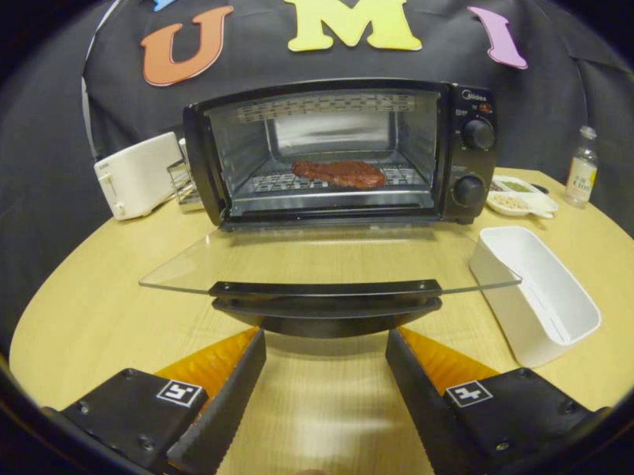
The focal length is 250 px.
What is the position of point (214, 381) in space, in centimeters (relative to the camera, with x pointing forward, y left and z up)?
(8.4, 4.6, -7.3)

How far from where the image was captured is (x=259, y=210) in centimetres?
30.2

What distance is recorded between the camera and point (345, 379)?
0.140 meters

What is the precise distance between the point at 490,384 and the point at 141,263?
0.390m

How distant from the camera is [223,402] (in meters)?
0.072

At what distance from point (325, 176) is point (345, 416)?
0.949ft

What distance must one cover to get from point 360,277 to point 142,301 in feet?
0.791

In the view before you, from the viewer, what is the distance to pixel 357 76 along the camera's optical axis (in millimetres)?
495

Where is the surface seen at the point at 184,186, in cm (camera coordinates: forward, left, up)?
(48.7, 29.7, 13.0)

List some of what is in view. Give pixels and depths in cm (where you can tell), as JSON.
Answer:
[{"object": "toaster oven door", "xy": [323, 262], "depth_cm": 25.6}, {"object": "wooden table", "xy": [83, 315]}, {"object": "wire rack", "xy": [284, 182]}, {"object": "food", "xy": [340, 173], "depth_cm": 29.9}, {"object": "small clear bottle", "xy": [581, 168]}, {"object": "white toaster", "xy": [137, 175], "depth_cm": 39.0}]

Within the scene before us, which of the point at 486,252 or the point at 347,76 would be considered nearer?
the point at 486,252

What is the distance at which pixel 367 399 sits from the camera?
0.406 ft

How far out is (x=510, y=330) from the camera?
0.136 m

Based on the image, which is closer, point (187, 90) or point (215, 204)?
point (215, 204)

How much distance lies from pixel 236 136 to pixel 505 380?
37.9cm

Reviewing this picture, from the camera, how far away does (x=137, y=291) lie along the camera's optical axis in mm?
233

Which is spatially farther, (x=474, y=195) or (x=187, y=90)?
(x=187, y=90)

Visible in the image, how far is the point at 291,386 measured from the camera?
0.138 metres
